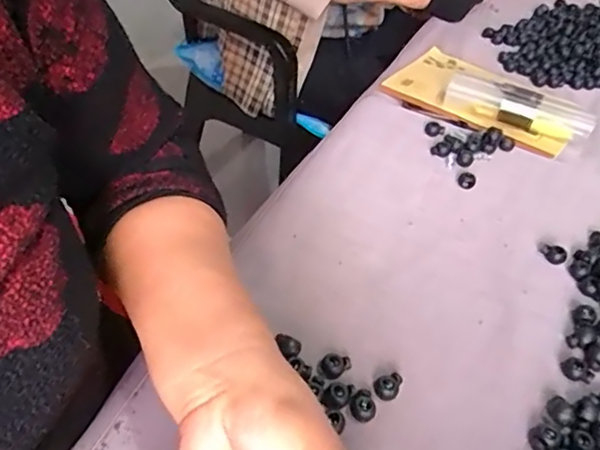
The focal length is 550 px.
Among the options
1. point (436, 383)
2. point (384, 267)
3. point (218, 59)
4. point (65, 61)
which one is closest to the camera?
point (65, 61)

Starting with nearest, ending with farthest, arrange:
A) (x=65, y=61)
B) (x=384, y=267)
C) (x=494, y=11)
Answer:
1. (x=65, y=61)
2. (x=384, y=267)
3. (x=494, y=11)

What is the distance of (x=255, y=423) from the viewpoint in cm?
23.6

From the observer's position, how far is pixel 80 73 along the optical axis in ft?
0.83

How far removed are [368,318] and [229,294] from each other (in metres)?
0.15

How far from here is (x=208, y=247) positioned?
1.055 ft

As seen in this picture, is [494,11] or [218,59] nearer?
[494,11]

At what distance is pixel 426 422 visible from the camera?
14.05 inches

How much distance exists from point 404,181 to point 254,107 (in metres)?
0.48

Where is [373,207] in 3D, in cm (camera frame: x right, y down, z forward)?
(6.5, -1.6, 49.8)

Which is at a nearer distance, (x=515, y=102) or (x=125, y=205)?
(x=125, y=205)

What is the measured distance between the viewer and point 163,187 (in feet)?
1.11

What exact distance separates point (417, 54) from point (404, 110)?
0.18 meters

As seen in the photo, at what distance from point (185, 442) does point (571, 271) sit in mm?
353

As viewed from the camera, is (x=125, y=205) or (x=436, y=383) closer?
(x=125, y=205)

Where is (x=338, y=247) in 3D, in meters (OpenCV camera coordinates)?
(0.031, 0.018, 0.457)

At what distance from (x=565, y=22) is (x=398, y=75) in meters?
0.34

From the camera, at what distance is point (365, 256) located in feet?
1.49

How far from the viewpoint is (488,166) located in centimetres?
56.0

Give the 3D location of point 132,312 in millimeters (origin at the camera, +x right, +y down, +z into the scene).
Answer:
(-95, 49, 309)

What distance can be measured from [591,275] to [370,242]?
0.18 meters

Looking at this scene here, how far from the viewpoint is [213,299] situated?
29.2 cm

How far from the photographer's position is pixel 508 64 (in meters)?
0.76
